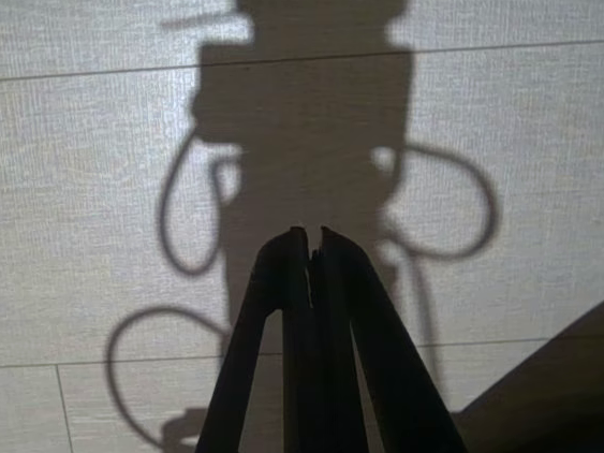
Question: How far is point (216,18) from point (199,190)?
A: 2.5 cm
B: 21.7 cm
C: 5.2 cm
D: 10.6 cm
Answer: D

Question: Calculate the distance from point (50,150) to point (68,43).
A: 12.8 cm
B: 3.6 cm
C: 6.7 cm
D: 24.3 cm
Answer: C

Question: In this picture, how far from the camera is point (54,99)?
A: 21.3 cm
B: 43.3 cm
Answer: B

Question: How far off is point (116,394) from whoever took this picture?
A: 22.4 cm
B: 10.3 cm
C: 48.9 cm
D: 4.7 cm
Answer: C

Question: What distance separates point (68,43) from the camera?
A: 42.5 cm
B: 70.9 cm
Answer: A

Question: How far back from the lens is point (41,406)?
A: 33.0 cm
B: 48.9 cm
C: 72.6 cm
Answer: B

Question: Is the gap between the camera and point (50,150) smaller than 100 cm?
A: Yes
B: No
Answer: A

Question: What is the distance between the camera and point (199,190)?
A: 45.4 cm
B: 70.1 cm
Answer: A

